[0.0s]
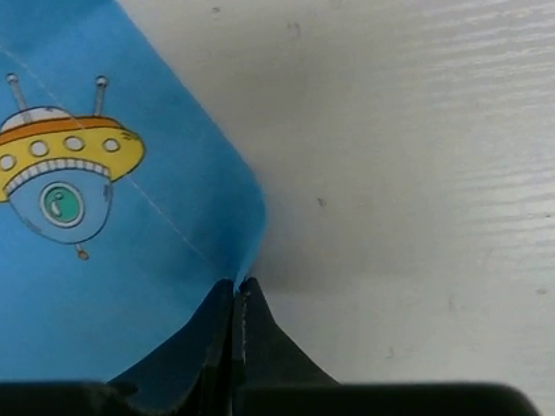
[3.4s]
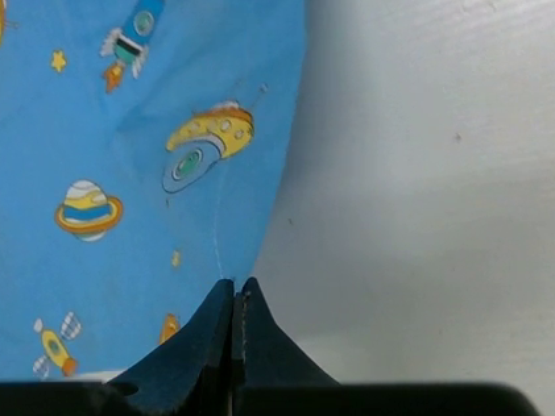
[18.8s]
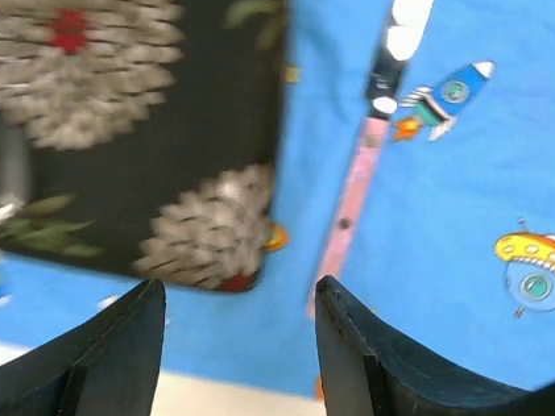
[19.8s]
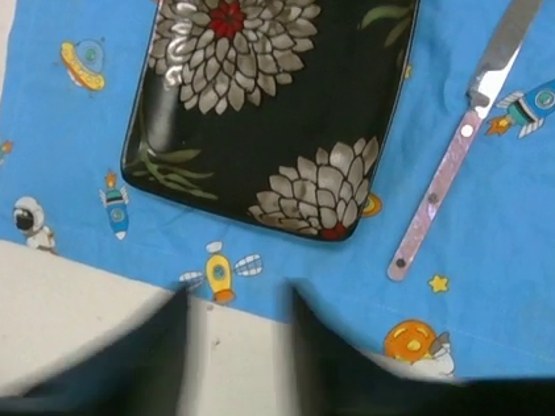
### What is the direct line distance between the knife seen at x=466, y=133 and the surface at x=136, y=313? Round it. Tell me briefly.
It comes to 28 centimetres.

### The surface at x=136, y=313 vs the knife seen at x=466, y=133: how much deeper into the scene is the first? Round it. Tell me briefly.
Depth difference is 9 centimetres.

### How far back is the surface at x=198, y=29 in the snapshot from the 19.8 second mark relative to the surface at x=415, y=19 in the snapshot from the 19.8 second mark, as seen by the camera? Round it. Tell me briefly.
I'd say 7 centimetres.

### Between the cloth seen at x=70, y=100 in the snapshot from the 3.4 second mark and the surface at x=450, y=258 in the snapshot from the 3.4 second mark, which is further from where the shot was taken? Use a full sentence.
The cloth seen at x=70, y=100 in the snapshot from the 3.4 second mark is the more distant one.

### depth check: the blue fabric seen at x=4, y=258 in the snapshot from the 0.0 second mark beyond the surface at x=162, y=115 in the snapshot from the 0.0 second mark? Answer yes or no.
yes

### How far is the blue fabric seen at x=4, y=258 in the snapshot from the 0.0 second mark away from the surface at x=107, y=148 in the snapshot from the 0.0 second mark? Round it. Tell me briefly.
It's about 5 centimetres.

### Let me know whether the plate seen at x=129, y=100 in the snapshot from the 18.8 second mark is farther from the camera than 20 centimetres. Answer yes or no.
yes

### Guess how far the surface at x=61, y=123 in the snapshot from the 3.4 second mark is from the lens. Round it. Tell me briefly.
Maybe 29 centimetres.

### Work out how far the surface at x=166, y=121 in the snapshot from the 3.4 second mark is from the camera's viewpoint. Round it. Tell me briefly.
Estimated at 26 centimetres.

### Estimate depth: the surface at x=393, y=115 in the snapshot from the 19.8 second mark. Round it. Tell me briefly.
Roughly 33 centimetres.

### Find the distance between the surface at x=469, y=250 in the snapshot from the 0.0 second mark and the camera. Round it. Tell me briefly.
The depth is 14 centimetres.

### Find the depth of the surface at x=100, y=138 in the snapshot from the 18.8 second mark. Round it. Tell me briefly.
Estimated at 31 centimetres.

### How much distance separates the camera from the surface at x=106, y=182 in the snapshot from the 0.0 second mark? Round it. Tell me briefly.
14 centimetres or so.

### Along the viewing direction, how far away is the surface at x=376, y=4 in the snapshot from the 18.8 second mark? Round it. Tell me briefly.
27 centimetres, roughly.

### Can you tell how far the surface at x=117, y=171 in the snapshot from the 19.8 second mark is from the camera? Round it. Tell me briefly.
The depth is 42 centimetres.

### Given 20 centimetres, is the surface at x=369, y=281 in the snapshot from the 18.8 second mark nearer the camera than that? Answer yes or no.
no

